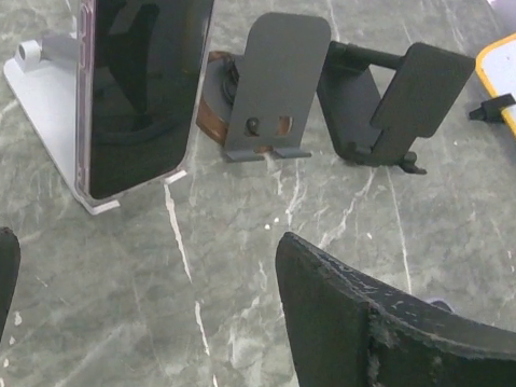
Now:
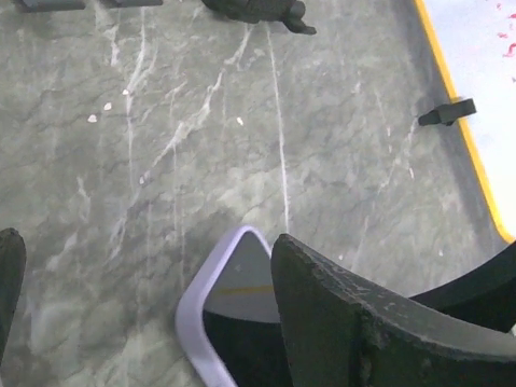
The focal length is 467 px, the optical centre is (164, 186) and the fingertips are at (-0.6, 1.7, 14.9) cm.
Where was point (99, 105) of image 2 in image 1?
[271, 218]
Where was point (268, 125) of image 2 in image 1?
[392, 240]
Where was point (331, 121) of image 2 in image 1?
[449, 241]
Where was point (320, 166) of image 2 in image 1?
[441, 275]
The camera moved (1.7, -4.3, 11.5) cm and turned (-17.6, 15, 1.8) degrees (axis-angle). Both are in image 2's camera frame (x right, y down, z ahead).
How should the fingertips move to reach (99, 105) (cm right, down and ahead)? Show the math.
Match in image 1: (271, 218)
Lens distortion: small
With the camera's turn undone = (271, 218) rotated by (17.6, -15, -1.8) degrees = (146, 71)
Disparity in x = 146 − 99 = 47 px
Pixels from centre = 146 − 164 = -18 px
Depth = (focal length × move right − pixels from centre × move ahead) ÷ disparity = (467 × 1.7 − (-18) × 11.5) ÷ 47 = (793.9 − (-207)) ÷ 47 = 1000.9 ÷ 47 = 21.3 cm
Right of the camera = (x − centre x) × depth ÷ focal length = (99 − 164) × 21.3 ÷ 467 = -3.0 cm
Down from the camera = (y − centre y) × depth ÷ focal length = (105 − 186) × 21.3 ÷ 467 = -3.7 cm
From the fingertips = (right, down, depth) − fingertips = (-3.0, -3.7, 21.3) − (-0.6, 1.7, 14.9) = (-2.4, -5.4, 6.4) cm
Between the fingers? no
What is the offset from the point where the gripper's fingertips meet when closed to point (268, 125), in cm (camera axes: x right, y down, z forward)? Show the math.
Match in image 1: (392, 240)
Lens distortion: small
With the camera's turn undone = (392, 240) rotated by (17.6, -15, -1.8) degrees = (256, 91)
Disparity in y = 91 − 125 = -34 px
Pixels from centre = 91 − 186 = -95 px
Depth = (focal length × move down − pixels from centre × move ahead) ÷ disparity = (467 × (-4.3) − (-95) × 11.5) ÷ (-34) = (-2008.1 − (-1092.5)) ÷ (-34) = -915.6 ÷ (-34) = 26.9 cm
Right of the camera = (x − centre x) × depth ÷ focal length = (268 − 164) × 26.9 ÷ 467 = 6.0 cm
Down from the camera = (y − centre y) × depth ÷ focal length = (125 − 186) × 26.9 ÷ 467 = -3.5 cm
From the fingertips = (right, down, depth) − fingertips = (6.0, -3.5, 26.9) − (-0.6, 1.7, 14.9) = (6.6, -5.2, 12.0) cm
Between the fingers? no
